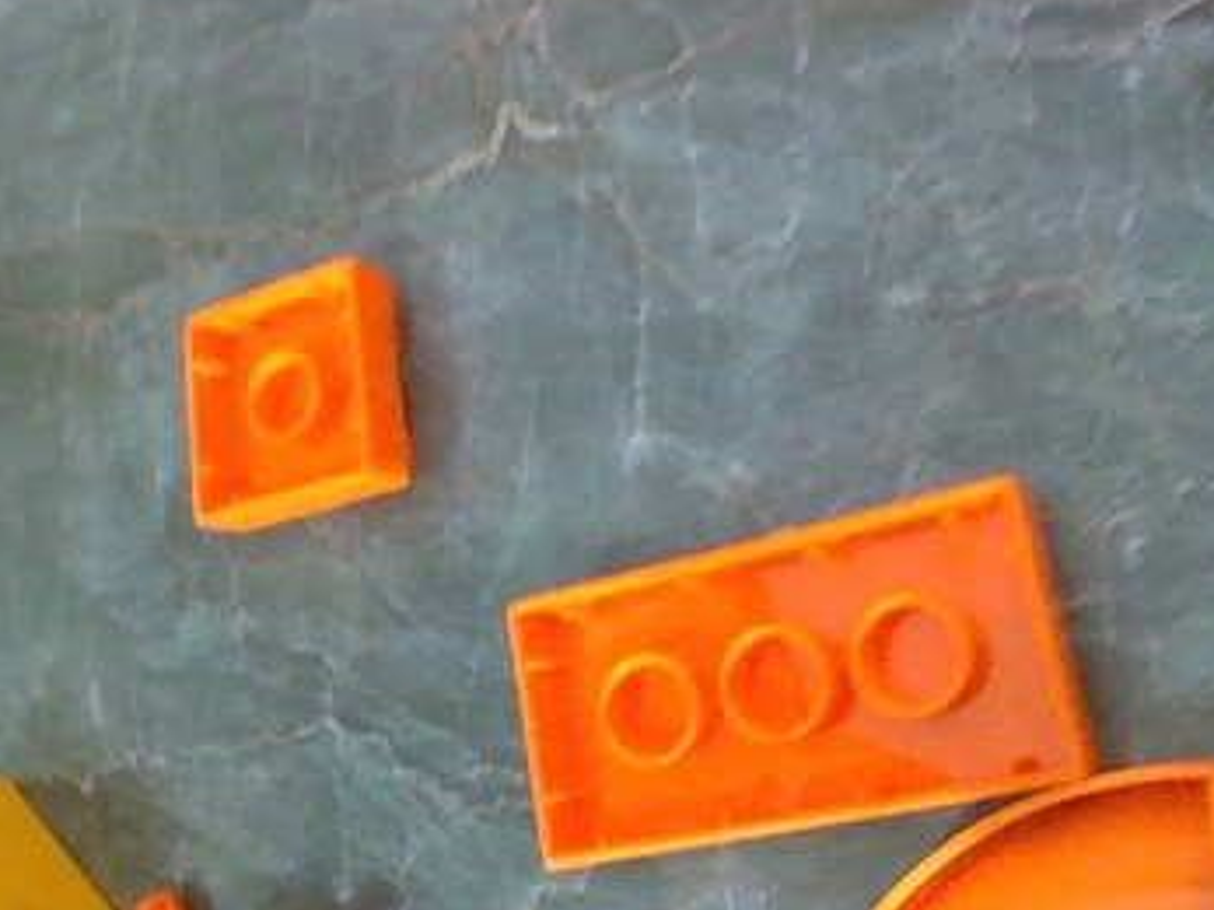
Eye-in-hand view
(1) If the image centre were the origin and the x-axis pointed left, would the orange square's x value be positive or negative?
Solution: Positive.
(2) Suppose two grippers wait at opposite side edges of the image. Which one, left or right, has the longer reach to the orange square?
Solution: Right.
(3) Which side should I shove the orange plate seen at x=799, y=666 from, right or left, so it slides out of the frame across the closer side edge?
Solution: Left.
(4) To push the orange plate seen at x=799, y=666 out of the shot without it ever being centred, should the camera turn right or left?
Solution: Left.
